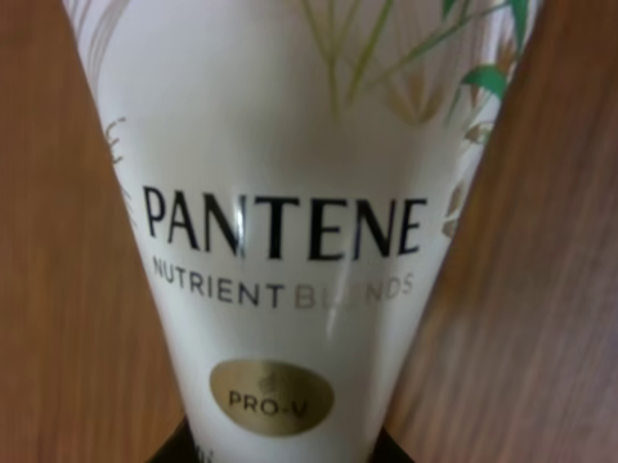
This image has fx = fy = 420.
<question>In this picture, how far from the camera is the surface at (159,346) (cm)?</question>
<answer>I'd estimate 18.6 centimeters.</answer>
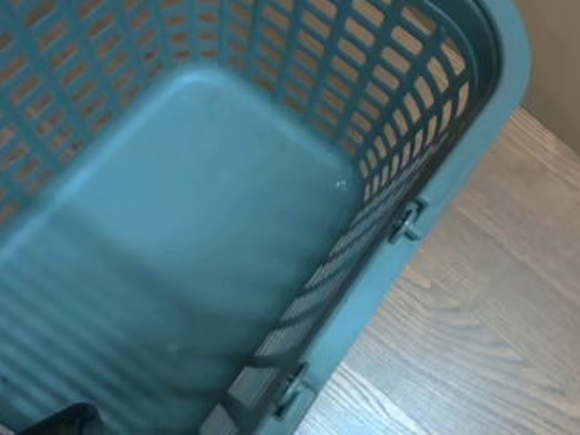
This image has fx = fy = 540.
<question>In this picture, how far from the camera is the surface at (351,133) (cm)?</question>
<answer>I'd estimate 52.2 centimeters.</answer>
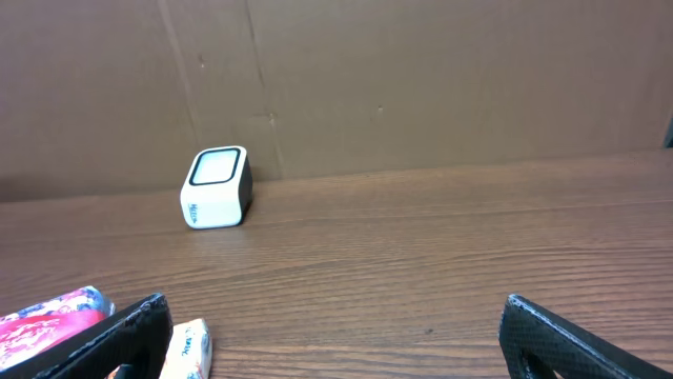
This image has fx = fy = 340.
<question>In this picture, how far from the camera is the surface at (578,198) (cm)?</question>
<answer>I'd estimate 46.6 centimeters.</answer>
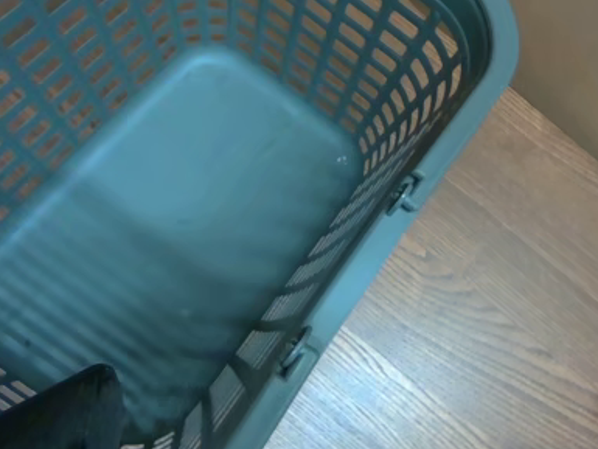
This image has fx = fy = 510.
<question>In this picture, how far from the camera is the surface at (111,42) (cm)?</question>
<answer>I'd estimate 44.4 centimeters.</answer>
